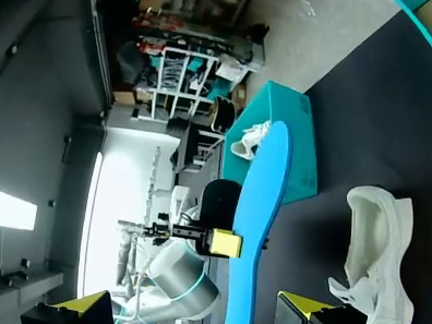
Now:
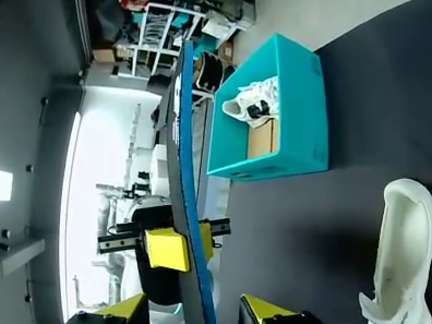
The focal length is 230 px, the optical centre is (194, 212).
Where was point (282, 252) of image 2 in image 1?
[283, 272]
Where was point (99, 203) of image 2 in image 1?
[121, 239]
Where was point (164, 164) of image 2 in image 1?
[182, 202]
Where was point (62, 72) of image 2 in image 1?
[84, 112]
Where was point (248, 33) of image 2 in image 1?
[258, 74]
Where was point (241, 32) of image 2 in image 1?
[252, 73]
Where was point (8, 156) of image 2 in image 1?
[31, 188]
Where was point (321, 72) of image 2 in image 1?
[310, 110]
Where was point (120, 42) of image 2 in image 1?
[140, 85]
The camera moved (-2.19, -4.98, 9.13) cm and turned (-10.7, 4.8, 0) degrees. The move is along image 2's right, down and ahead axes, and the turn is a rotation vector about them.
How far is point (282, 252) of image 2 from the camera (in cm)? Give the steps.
In image 1: (283, 272)
Lens distortion: too large to triangulate
Estimated depth ≈ 54.6 cm
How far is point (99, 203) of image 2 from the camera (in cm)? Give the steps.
In image 1: (121, 239)
Lens distortion: too large to triangulate
Estimated depth ≈ 158.1 cm
